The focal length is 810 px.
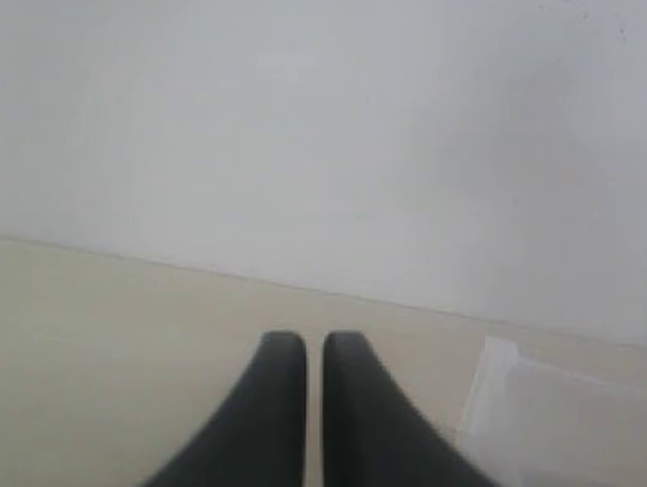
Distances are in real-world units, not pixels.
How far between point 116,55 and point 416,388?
0.311 meters

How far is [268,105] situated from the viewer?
0.571 meters

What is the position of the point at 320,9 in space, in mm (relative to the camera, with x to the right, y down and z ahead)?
(-2, -156, 535)

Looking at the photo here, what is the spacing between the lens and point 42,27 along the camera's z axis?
1.863ft

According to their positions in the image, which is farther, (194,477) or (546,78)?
(546,78)

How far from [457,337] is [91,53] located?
343 millimetres

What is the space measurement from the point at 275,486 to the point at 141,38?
52.7cm

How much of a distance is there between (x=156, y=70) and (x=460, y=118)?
0.710ft

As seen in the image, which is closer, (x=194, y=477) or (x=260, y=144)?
(x=194, y=477)

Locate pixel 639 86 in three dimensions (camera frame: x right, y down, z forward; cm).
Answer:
(20.7, -10.2, 53.2)

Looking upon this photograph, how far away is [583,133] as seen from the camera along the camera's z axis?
550 millimetres

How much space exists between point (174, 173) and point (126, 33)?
10.6 centimetres

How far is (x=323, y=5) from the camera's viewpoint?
0.534 m

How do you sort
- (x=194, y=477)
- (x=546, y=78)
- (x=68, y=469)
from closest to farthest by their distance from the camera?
(x=194, y=477), (x=68, y=469), (x=546, y=78)

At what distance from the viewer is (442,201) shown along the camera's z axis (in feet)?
1.925

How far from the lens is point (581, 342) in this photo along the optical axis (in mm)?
626

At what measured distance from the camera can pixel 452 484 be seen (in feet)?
0.253

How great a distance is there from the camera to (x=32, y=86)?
0.590 metres

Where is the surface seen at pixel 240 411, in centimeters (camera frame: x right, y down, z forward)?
(-0.9, 1.9, 9.2)

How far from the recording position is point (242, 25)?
1.796 ft

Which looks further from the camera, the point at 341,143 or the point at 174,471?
the point at 341,143

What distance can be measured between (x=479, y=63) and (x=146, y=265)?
30.7 cm

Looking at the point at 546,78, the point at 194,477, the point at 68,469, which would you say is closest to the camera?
the point at 194,477
